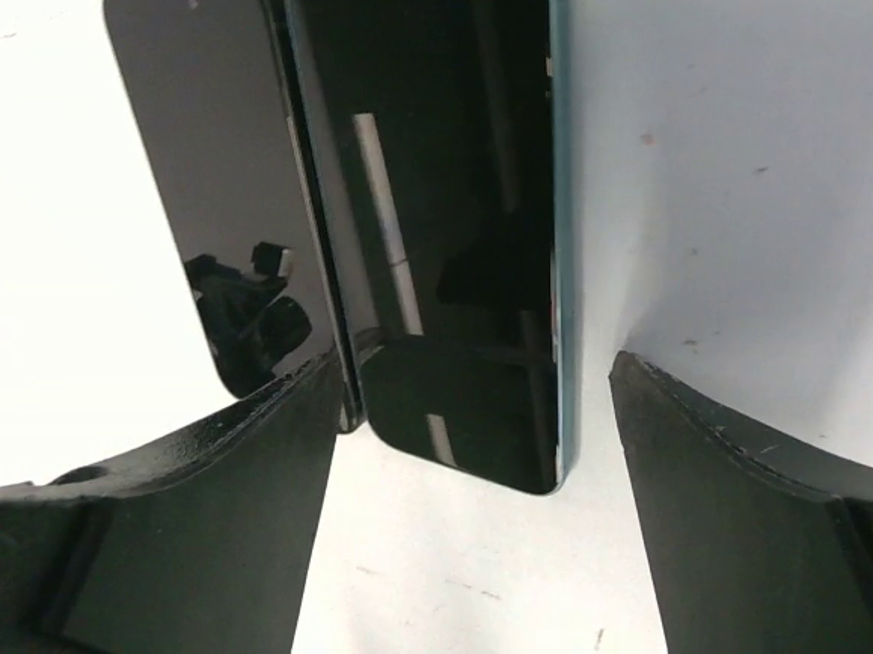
(1) how far left or right do the fingers have to go to be in line with the phone located at (430,62)
In centimetres, please.
Solution: Close to 1.0 cm to the left.
(2) Work out how far the phone located at (430,62) is from the camera's viewpoint. In centimetres, please.
Solution: Roughly 13.3 cm from the viewpoint.
